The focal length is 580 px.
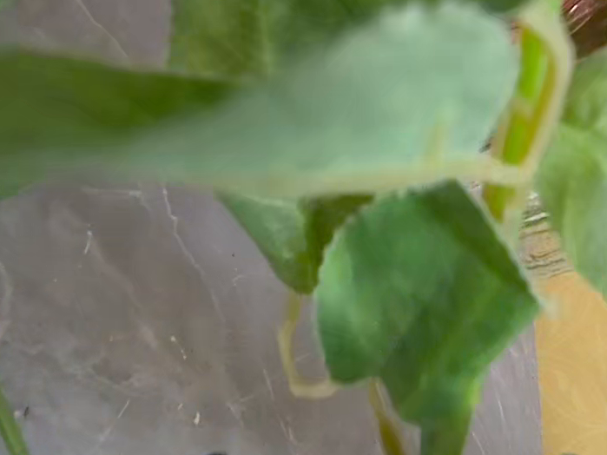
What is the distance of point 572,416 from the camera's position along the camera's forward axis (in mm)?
700

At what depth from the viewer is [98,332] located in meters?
0.253

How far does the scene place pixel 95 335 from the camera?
0.826 feet

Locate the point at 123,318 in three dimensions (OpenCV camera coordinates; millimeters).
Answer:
(-73, 34, 262)

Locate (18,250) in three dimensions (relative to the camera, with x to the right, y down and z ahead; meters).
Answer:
(-0.103, 0.006, 0.234)

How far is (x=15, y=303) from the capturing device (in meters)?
0.229

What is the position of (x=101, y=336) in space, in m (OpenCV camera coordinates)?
(-0.078, 0.039, 0.253)

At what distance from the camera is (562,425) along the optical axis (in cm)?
70.4

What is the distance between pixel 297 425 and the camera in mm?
336

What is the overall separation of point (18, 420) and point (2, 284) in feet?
0.146

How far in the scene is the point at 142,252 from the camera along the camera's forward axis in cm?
27.5

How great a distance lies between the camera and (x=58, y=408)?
0.774ft

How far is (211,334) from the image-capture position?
29.8 centimetres
